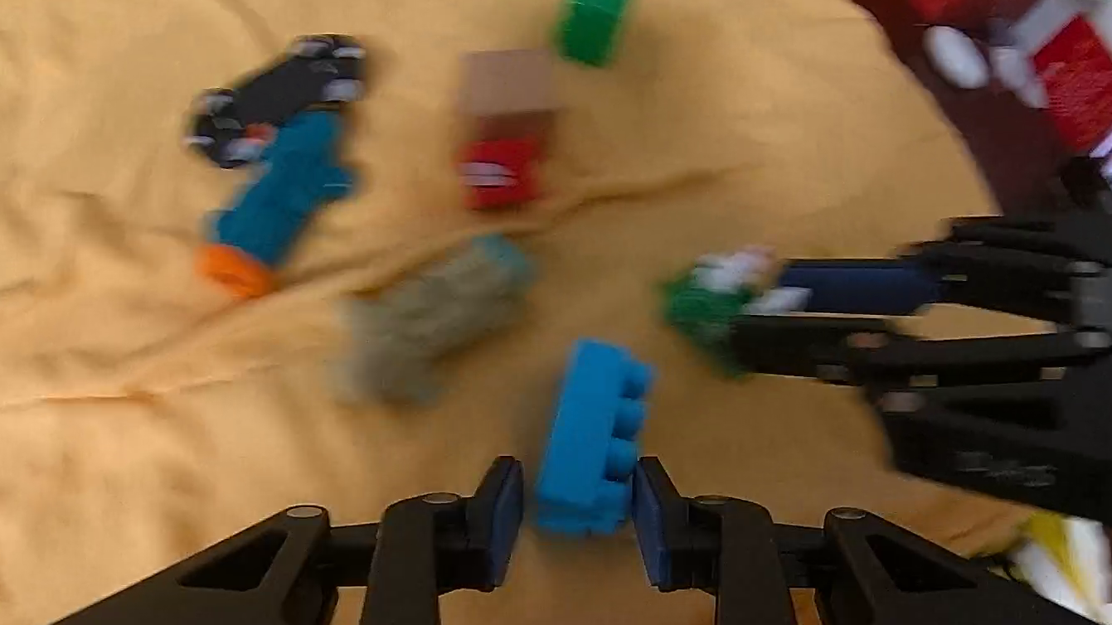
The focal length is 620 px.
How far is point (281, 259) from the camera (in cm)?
15.6
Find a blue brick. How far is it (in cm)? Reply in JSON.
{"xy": [591, 440], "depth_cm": 13.0}
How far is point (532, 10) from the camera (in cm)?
22.6
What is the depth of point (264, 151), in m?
0.160
